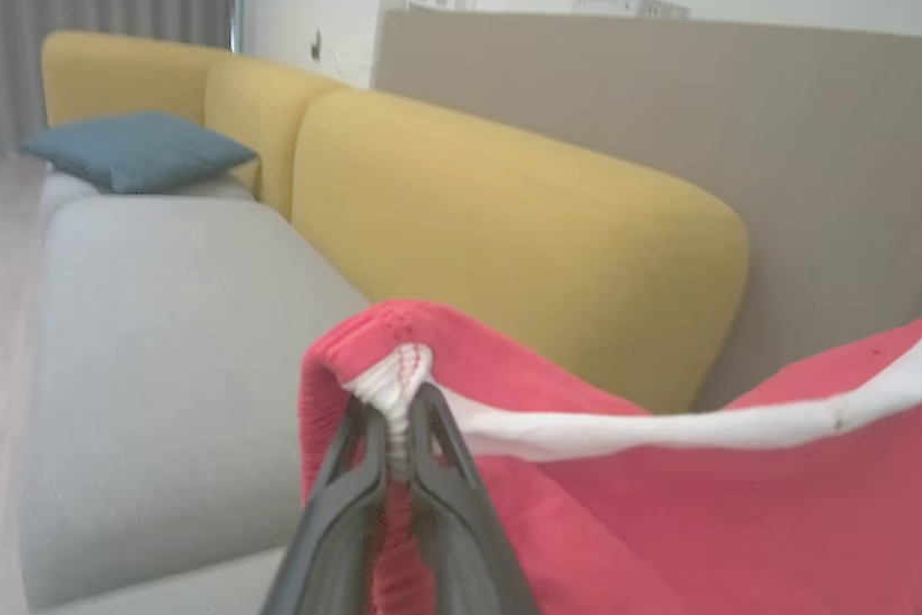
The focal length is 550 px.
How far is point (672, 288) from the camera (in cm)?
66.1
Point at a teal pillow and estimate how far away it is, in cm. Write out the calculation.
Location: (144, 152)
Edges: (27, 152), (255, 152)
Span in the image = 255 - 27 = 228 px
Real span ≈ 62.5 cm
Distance from the camera = focal length × real span / span in the image = 550 × 62.5 / 228 = 150.8 cm
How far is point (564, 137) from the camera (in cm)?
106.5
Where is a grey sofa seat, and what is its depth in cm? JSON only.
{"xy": [194, 296], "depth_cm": 89.1}
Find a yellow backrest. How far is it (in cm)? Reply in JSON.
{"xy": [470, 215], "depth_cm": 83.4}
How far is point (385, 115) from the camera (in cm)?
114.5
